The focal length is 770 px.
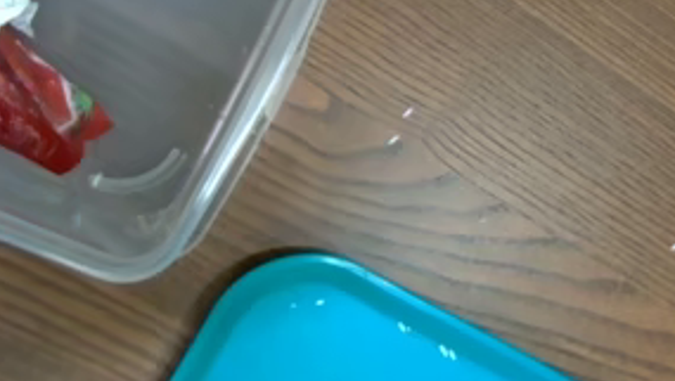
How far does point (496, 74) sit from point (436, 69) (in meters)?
0.030

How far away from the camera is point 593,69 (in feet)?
1.254

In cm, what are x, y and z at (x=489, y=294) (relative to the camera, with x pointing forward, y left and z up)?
(37.7, -7.6, -5.2)

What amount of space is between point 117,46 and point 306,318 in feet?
0.477

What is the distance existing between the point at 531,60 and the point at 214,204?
169 millimetres

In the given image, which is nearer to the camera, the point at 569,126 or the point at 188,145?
the point at 188,145

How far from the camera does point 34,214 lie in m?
0.347

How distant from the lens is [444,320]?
1.192ft

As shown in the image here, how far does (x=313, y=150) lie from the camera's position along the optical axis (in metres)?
0.366

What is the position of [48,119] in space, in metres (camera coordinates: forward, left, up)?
(0.321, 0.110, 0.027)

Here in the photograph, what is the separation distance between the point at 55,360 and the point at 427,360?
16.5 cm

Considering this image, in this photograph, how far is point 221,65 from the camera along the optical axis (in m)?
0.356

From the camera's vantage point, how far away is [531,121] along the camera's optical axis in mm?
379

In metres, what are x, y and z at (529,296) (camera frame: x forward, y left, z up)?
(0.380, -0.098, -0.054)

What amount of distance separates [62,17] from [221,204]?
0.334 feet

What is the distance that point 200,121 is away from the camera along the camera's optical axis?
1.166 feet

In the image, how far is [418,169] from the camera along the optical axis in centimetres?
37.2

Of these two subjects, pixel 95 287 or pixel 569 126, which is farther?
pixel 569 126

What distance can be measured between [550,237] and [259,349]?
6.00 inches

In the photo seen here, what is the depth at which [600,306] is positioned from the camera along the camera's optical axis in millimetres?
385
